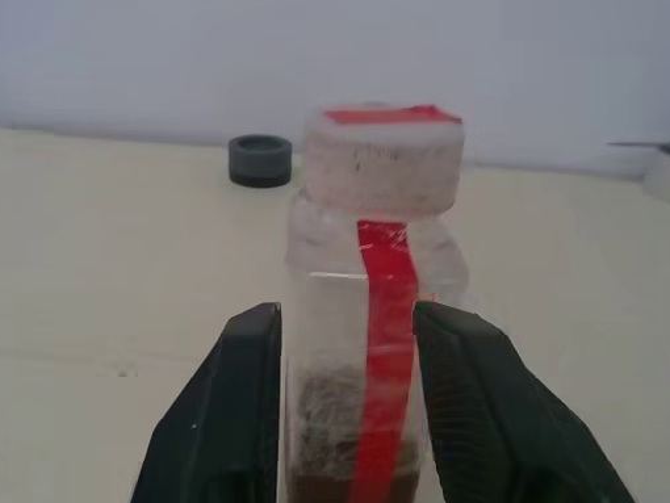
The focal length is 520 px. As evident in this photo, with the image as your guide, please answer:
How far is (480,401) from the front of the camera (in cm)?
6.8

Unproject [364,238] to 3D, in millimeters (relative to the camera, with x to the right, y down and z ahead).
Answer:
(6, -2, 99)

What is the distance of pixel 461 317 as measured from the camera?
0.316ft

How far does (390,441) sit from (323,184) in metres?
0.062

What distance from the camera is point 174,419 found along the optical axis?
2.56 inches

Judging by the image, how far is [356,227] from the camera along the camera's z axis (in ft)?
0.328

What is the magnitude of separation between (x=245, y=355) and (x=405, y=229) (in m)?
0.044

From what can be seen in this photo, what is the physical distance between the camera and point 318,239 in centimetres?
10.2

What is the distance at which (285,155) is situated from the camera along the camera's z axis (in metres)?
0.492

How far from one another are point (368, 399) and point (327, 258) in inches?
1.35

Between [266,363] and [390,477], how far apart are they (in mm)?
69

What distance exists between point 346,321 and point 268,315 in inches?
0.60

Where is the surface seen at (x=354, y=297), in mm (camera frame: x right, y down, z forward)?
(4, 9, 99)

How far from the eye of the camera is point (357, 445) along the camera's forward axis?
11.9 centimetres

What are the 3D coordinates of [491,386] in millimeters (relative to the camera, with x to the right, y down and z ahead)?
(21, 18, 69)

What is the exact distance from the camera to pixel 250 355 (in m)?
0.075

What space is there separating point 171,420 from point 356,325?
0.149 ft

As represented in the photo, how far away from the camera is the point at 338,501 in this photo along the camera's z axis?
130 millimetres
